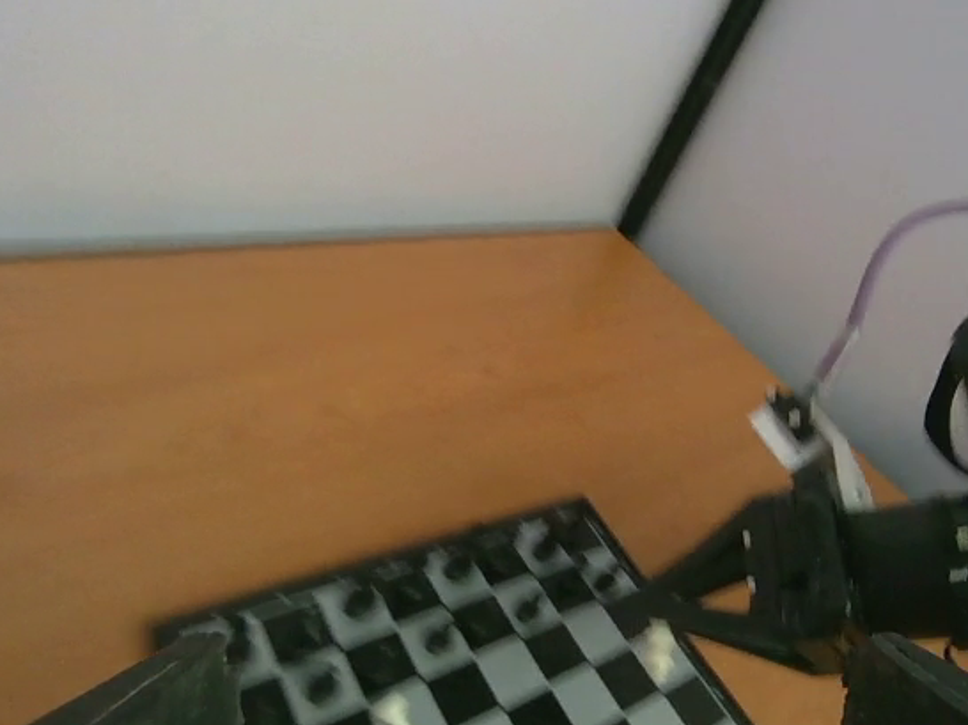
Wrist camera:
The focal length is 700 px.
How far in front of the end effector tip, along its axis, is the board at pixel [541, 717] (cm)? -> 19.4 centimetres
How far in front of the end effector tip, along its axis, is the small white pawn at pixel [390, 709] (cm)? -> 17.5 centimetres
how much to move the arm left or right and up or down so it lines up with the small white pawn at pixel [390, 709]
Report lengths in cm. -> left by 7.3 centimetres; down by 19.4 centimetres
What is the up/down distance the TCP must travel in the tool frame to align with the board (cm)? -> down by 21.9 centimetres
